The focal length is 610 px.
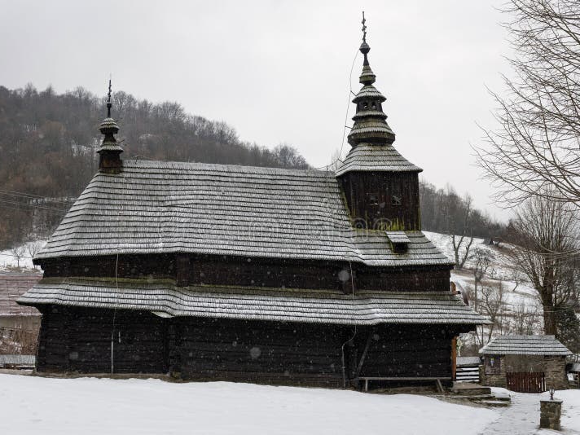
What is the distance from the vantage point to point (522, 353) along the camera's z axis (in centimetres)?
2135

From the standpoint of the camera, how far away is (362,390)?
17.1 metres

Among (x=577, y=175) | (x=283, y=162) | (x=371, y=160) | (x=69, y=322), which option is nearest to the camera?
(x=577, y=175)

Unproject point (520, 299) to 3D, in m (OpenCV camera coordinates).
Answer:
(21.82, 7.73, 57.55)

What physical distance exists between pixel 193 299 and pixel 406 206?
768 cm

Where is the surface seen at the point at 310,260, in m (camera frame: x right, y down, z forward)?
(0.60, 1.24, 17.54)

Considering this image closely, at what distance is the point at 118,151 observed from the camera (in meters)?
18.7

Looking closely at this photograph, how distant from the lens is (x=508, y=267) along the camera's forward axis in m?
30.8

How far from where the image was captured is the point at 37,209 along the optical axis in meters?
68.1

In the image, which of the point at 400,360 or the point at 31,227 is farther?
the point at 31,227

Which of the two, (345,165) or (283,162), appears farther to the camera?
(283,162)

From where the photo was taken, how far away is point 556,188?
8.07 m

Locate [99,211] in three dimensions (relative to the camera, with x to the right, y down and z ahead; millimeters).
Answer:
(-5510, -178, 17444)

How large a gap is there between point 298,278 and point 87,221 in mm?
6256

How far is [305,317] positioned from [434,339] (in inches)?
163

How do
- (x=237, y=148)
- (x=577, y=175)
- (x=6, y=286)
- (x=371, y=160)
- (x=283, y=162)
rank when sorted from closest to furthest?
(x=577, y=175) < (x=371, y=160) < (x=6, y=286) < (x=283, y=162) < (x=237, y=148)

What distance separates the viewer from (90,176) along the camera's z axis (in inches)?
2546

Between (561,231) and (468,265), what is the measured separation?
1802 inches

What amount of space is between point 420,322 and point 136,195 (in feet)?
29.9

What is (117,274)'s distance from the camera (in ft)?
54.8

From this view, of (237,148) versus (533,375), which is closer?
(533,375)

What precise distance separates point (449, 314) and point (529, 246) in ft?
46.0

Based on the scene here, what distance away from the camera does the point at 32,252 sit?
62.0 metres
